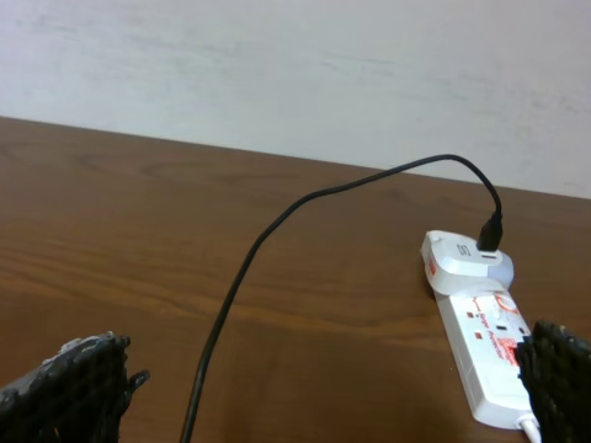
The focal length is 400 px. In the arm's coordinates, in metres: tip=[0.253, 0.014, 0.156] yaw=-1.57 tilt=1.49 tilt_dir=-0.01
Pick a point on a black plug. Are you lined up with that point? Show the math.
Black plug: at (491, 234)
Going straight down, the gripper lands: below the image
Offset right in the image: about 0.161 m
Offset up in the image: about 0.224 m
Image right, in the arm's axes = (cos(yaw), sin(yaw)) = (cos(-1.57), sin(-1.57)) = (0.001, -1.000)
Image up, in the arm's axes = (-sin(yaw), cos(yaw)) = (1.000, 0.001)
Move = offset right * image right + offset up * image up = 0.161 * (0.001, -1.000) + 0.224 * (1.000, 0.001) = (0.224, -0.161) m
Goal = tip + move = (0.253, 0.014) + (0.224, -0.161) = (0.477, -0.147) m
Length of the move = sqrt(0.224^2 + (-0.161)^2) = 0.276 m
Lined up (within 0.02 m)? 0.276 >= 0.02, so no
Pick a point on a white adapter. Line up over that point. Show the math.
White adapter: at (469, 272)
Going straight down, the gripper lands: below the image
Offset right in the image: about 0.142 m
Offset up in the image: about 0.203 m
Image right, in the arm's axes = (cos(yaw), sin(yaw)) = (cos(-1.57), sin(-1.57)) = (0.001, -1.000)
Image up, in the arm's axes = (-sin(yaw), cos(yaw)) = (1.000, 0.001)
Move = offset right * image right + offset up * image up = 0.142 * (0.001, -1.000) + 0.203 * (1.000, 0.001) = (0.203, -0.142) m
Goal = tip + move = (0.253, 0.014) + (0.203, -0.142) = (0.456, -0.128) m
Length of the move = sqrt(0.203^2 + (-0.142)^2) = 0.248 m
Already lined up (within 0.02 m)? 0.248 >= 0.02, so no
